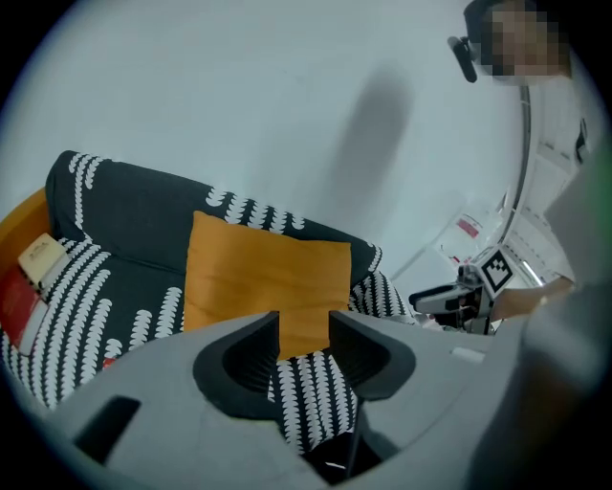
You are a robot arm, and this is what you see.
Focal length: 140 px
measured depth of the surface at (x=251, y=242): 0.345 meters.
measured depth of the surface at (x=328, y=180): 0.450 meters.
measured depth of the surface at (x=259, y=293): 0.323 meters.
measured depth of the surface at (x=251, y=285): 0.318 meters.
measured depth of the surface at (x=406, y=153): 0.438 meters.
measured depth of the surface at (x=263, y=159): 0.362 meters.
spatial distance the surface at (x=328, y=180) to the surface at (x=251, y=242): 0.310 meters.
